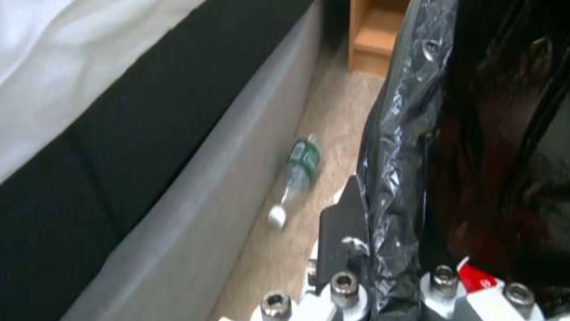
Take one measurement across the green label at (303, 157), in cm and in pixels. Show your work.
Physical span ≈ 5.4 cm
Opposite edges: (291, 151), (317, 164)
Apparent span = √((317 − 291)² + (164 − 151)²) = 29 px
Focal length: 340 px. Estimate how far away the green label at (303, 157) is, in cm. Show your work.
Depth = focal length × physical span / apparent span = 340 × 5.4 / 29 = 63.3 cm
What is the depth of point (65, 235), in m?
0.288
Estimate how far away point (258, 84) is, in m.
0.557
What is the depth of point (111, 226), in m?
0.336
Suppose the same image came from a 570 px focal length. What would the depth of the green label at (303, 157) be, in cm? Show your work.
Depth = focal length × physical span / apparent span = 570 × 5.4 / 29 = 106.1 cm
